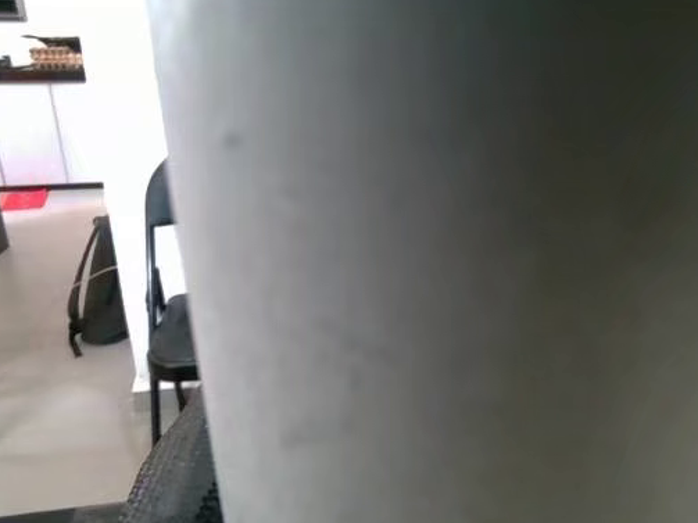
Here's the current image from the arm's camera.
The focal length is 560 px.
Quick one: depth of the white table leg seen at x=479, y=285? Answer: approximately 4.9 cm
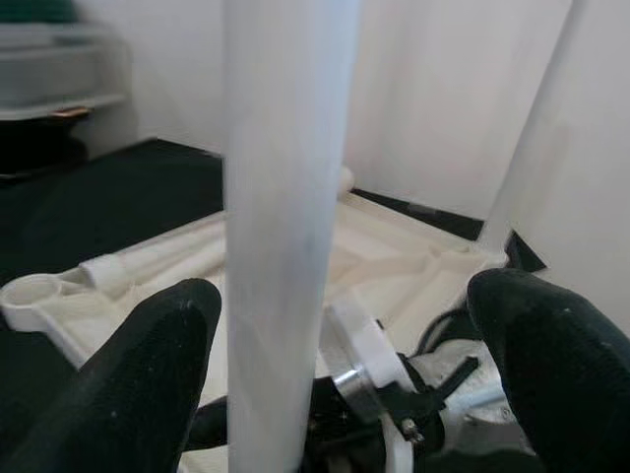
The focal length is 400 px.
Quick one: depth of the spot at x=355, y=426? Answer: approximately 19.8 cm
